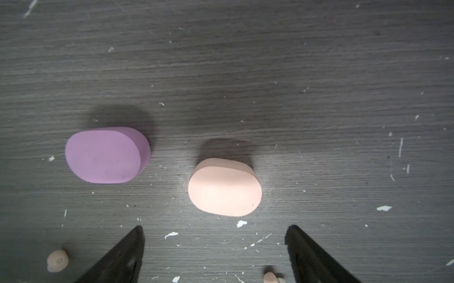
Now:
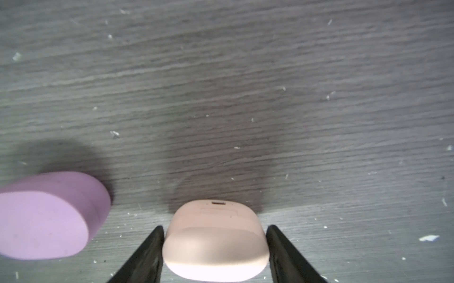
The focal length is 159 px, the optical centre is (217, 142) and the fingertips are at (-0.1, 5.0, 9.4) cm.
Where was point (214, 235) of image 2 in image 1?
[226, 175]
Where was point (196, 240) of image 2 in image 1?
[212, 178]
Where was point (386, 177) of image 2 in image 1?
[347, 153]
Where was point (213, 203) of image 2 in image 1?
[224, 159]
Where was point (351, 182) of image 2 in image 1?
[322, 155]
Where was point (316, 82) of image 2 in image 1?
[297, 80]
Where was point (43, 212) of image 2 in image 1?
[115, 146]
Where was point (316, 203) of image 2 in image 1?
[297, 170]
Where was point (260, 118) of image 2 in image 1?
[259, 101]
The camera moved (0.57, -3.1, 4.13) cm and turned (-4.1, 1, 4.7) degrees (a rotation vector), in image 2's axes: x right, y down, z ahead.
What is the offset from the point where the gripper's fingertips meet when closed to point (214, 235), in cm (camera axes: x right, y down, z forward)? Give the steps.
Match in image 1: (226, 175)
Lens distortion: small
Corrected for the turn = (226, 175) rotated by (4.1, -1, -4.7) degrees = (225, 163)
Shift in y = 163 - 235 = -72 px
Pixels from centre = 163 - 142 = 21 px
Depth = (focal length * move down - pixels from centre * move ahead) / shift = (159 * (-3.1) - 21 * 4.13) / (-72) = (-492.9 - 86.73) / (-72) = -579.63 / (-72) = 8.1 cm
Right of the camera: about -0.1 cm
Down from the camera: about 4.4 cm
Offset = (right, down, depth) - fingertips = (-0.1, 4.4, 8.1) - (-0.1, 5.0, 9.4) = (0.0, -0.6, -1.3) cm
If I closed now, would that point be between the fingertips? maybe
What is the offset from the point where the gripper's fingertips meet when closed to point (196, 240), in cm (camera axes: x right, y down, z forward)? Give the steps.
Match in image 1: (212, 178)
Lens distortion: small
Corrected for the turn = (212, 178) rotated by (4.1, -1, -4.7) degrees = (212, 167)
Shift in y = 167 - 240 = -73 px
Pixels from centre = 167 - 142 = 25 px
Depth = (focal length * move down - pixels from centre * move ahead) / shift = (159 * (-3.1) - 25 * 4.13) / (-73) = (-492.9 - 103.25) / (-73) = -596.15 / (-73) = 8.2 cm
Right of the camera: about -1.1 cm
Down from the camera: about 4.7 cm
Offset = (right, down, depth) - fingertips = (-1.1, 4.7, 8.2) - (-0.1, 5.0, 9.4) = (-1.0, -0.3, -1.2) cm
If I closed now, would that point be between the fingertips? yes
